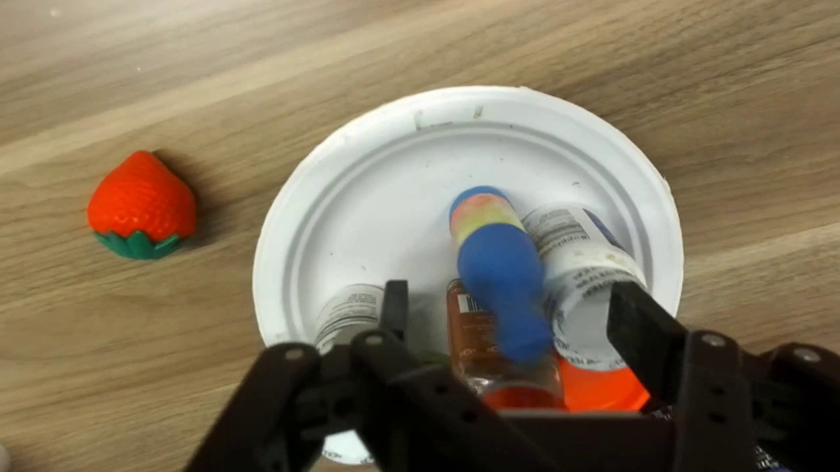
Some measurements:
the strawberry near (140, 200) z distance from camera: 0.205 metres
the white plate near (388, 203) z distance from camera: 0.243 metres
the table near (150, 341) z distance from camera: 0.277 metres
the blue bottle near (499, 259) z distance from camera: 0.179 metres
